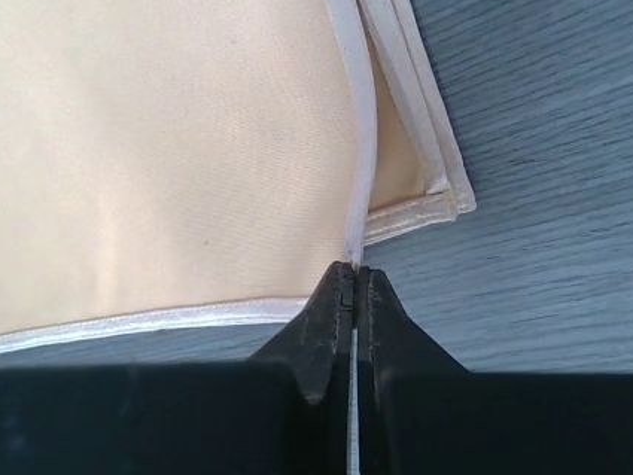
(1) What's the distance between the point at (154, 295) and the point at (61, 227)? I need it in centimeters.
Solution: 4.5 centimeters
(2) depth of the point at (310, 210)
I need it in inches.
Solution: 7.1 inches
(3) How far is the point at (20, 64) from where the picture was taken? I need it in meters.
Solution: 0.205 meters
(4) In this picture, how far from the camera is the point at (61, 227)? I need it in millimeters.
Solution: 234 millimeters
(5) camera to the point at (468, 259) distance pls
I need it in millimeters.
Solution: 170 millimeters
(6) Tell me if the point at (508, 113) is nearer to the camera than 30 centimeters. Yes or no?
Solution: Yes
